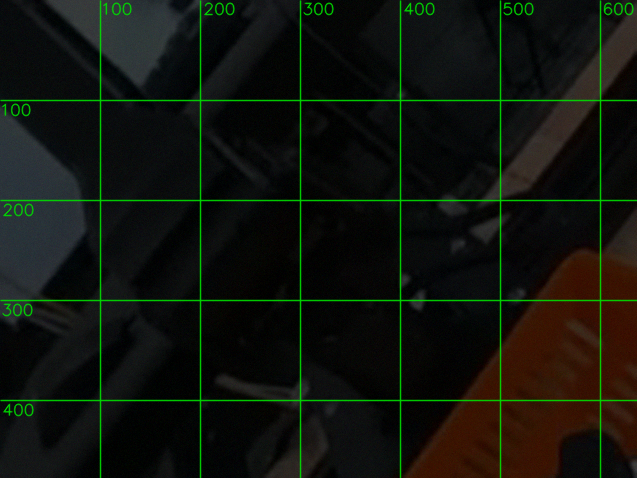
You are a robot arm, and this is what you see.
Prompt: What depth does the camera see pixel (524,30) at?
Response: Roughly 3.41 metres

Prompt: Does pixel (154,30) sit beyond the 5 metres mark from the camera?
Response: No

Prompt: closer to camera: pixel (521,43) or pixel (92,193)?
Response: Pixel (92,193)

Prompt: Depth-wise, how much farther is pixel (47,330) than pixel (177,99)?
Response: Roughly 2.10 metres

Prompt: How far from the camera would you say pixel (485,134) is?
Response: Roughly 3.48 metres

